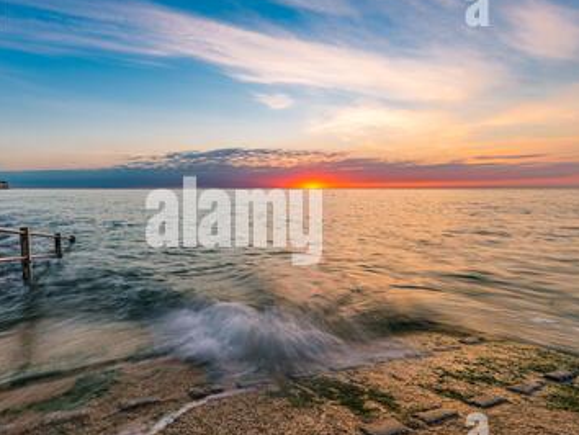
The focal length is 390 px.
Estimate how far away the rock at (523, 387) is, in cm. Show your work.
Opposite edges: (508, 390), (543, 384)
Physical size ≈ 38.2 cm
Size in pixels = √((543 - 508)² + (390 - 384)²) = 36 px
Depth = focal length · physical size / size in pixels = 390 · 38.2 / 36 = 413.8 cm
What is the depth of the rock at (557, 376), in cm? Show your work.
Opposite edges: (543, 377), (576, 375)
Physical size ≈ 39.0 cm
Size in pixels = √((576 - 543)² + (377 - 375)²) = 33 px
Depth = focal length · physical size / size in pixels = 390 · 39.0 / 33 = 460.9 cm
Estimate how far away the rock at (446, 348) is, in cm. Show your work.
Opposite edges: (433, 350), (460, 346)
Physical size ≈ 40.1 cm
Size in pixels = √((460 - 433)² + (350 - 346)²) = 27 px
Depth = focal length · physical size / size in pixels = 390 · 40.1 / 27 = 579.2 cm
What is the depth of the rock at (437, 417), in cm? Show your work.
Opposite edges: (418, 419), (457, 412)
Physical size ≈ 37.2 cm
Size in pixels = √((457 - 418)² + (419 - 412)²) = 40 px
Depth = focal length · physical size / size in pixels = 390 · 37.2 / 40 = 362.7 cm
